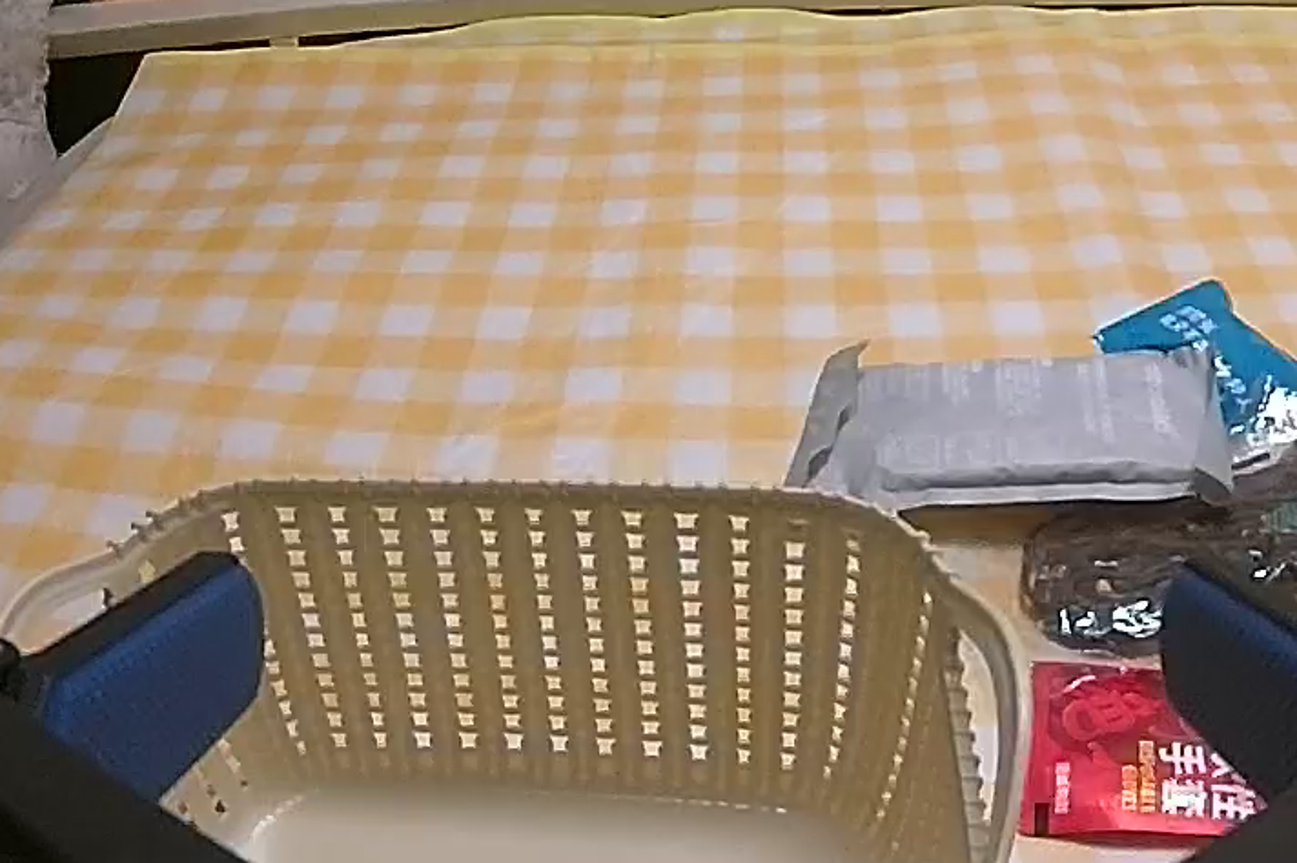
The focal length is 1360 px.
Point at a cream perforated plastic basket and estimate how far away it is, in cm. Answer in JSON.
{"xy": [536, 707], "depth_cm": 32.7}
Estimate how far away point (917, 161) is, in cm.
61.3
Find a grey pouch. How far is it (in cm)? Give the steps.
Position in the image: (971, 428)
Edge pixels: (804, 427), (1225, 431)
Size in pixels = sqrt((1225 - 804)^2 + (431 - 427)^2) = 421 px
Real size: about 14.1 cm
Depth = focal length * real size / size in pixels = 1360 * 14.1 / 421 = 45.5 cm
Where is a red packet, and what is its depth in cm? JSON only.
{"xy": [1113, 765], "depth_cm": 33.8}
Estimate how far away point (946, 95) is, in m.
0.662
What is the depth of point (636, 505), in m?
0.311
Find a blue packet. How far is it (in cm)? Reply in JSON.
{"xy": [1265, 395], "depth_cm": 45.8}
